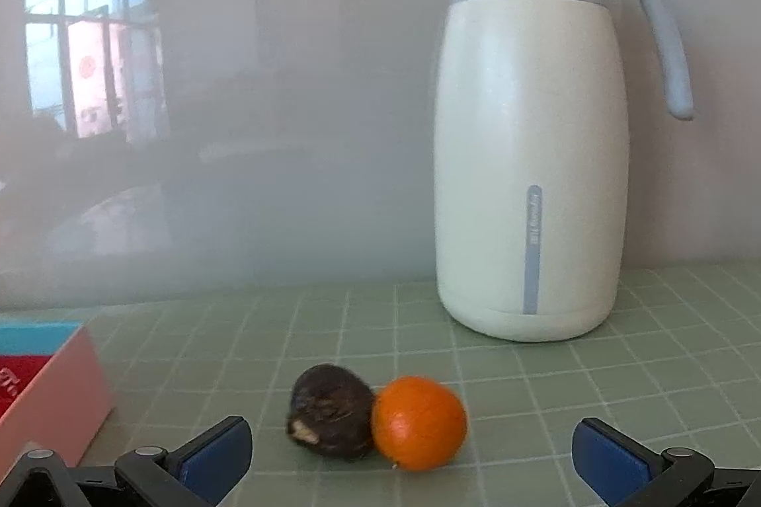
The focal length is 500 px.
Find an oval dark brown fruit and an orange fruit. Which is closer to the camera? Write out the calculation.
Oval dark brown fruit: pixel (330, 408), depth ≈ 22.9 cm
Orange fruit: pixel (418, 420), depth ≈ 20.6 cm
Comparison: 20.6 < 22.9
Closer to the camera: orange fruit
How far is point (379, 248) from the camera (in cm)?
43.5
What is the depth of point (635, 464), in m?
0.100
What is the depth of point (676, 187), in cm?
40.9
